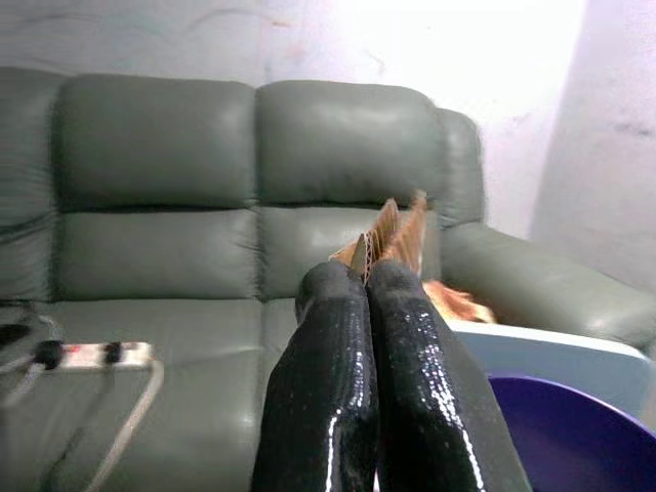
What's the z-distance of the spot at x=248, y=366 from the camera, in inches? 31
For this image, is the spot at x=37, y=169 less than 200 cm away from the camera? yes
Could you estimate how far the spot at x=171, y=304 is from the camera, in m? 0.99
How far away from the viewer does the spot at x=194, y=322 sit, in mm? 921
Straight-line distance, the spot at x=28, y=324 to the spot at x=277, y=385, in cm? 104
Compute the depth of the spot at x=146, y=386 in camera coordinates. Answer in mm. 726
